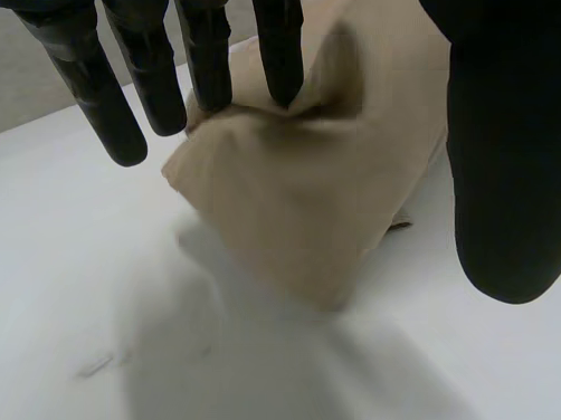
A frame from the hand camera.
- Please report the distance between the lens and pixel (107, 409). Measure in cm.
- 17 cm from the camera.
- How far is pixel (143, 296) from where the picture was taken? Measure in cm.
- Close to 23 cm.
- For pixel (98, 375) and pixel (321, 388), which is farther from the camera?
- Pixel (98, 375) is further.
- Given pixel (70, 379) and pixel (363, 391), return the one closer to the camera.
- It's pixel (363, 391).
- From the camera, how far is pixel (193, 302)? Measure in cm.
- Roughly 22 cm.
